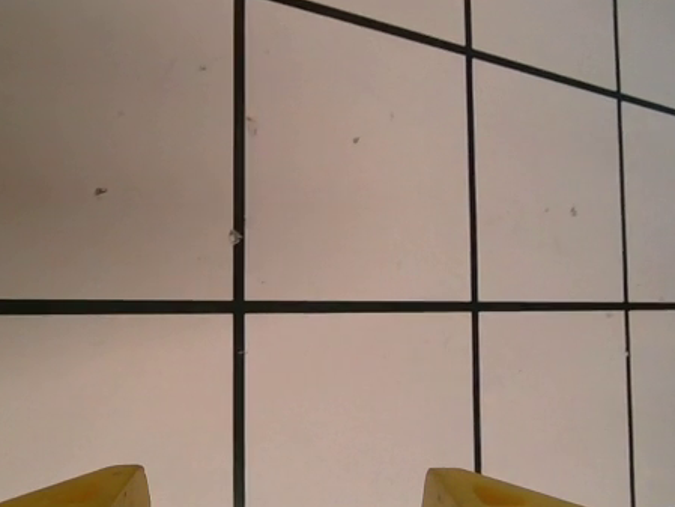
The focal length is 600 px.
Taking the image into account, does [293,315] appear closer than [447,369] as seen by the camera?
Yes

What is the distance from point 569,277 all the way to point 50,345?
212 mm

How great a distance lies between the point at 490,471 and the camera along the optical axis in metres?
0.231

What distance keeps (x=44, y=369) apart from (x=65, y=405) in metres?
0.011

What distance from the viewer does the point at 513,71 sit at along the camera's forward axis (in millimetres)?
257

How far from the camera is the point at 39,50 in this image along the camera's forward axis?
0.493 feet

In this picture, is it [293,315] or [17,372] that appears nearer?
[17,372]

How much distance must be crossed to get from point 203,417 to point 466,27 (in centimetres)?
17.9

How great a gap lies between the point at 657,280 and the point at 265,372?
219 mm

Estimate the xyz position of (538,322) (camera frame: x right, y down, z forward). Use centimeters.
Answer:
(8.2, 2.9, 25.3)

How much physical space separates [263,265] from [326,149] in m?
0.046

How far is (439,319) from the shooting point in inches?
8.74

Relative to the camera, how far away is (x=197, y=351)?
16.8 centimetres

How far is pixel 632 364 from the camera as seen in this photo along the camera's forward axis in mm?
288

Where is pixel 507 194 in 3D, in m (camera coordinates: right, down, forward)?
(0.068, -0.023, 0.248)

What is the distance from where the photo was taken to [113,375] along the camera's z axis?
6.04 inches

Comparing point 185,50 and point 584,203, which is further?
point 584,203

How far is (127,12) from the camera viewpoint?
0.165 metres

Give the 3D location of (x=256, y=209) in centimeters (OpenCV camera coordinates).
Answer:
(-2.5, -1.3, 18.3)

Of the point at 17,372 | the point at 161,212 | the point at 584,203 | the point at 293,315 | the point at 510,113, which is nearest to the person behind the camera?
the point at 17,372

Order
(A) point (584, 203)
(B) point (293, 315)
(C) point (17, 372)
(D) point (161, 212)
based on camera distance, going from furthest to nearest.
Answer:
(A) point (584, 203) → (B) point (293, 315) → (D) point (161, 212) → (C) point (17, 372)

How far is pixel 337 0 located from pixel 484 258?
109 mm

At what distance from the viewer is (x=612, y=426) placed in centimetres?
27.6
